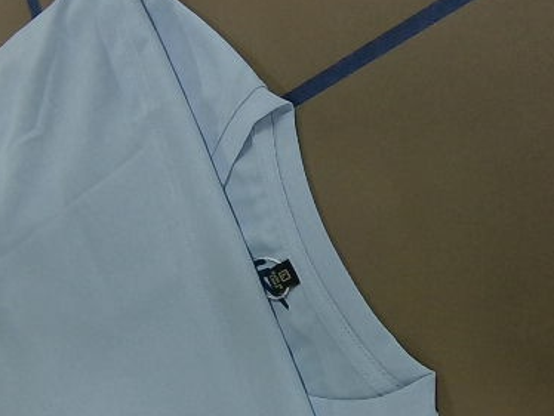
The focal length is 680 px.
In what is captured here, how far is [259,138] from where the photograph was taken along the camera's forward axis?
0.379 meters

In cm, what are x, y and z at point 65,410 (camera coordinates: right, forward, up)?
(-13.1, 43.0, -12.6)

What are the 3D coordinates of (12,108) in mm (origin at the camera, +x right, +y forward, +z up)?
(-181, 490, 67)

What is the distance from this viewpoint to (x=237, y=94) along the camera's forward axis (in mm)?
388

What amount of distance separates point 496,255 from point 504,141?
5.3 centimetres

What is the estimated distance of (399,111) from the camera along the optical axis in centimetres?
34.0

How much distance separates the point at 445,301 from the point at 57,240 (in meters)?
0.258

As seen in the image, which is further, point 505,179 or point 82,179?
point 82,179

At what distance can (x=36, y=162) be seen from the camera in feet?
1.545

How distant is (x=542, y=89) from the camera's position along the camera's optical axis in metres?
0.304

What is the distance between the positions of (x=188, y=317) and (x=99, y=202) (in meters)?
0.100

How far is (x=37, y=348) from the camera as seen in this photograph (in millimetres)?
449

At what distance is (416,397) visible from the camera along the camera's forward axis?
314 mm

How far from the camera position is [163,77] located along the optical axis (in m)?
0.420

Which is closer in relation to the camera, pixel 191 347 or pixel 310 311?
pixel 310 311

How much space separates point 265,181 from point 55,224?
0.522 ft

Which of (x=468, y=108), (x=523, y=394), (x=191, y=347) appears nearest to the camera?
(x=523, y=394)

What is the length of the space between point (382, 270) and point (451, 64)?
10.5 centimetres

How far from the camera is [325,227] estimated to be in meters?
0.355

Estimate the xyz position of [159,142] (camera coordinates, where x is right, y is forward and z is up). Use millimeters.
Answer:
(-69, 415, 38)

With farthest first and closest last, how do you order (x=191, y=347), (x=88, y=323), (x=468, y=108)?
(x=88, y=323) → (x=191, y=347) → (x=468, y=108)

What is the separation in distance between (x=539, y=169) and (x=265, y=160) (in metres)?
0.145

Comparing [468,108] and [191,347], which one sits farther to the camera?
[191,347]
